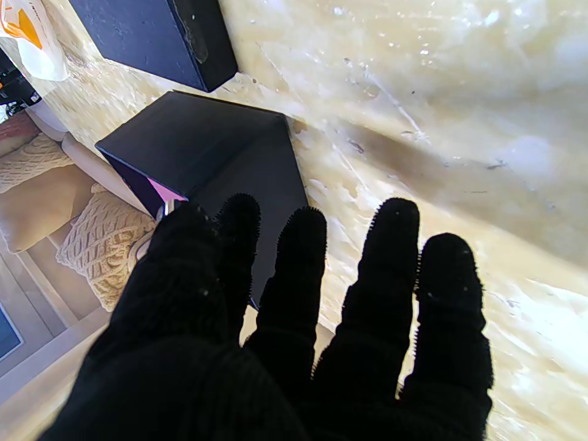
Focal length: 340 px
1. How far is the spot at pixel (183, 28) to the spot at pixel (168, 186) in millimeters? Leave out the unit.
77
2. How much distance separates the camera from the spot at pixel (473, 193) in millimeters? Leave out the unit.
152
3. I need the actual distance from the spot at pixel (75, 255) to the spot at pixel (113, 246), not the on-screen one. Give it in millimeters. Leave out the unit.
70
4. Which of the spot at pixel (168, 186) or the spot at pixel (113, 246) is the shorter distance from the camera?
spot at pixel (168, 186)
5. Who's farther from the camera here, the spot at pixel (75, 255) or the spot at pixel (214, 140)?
spot at pixel (75, 255)
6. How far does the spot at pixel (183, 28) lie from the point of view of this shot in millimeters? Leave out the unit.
154
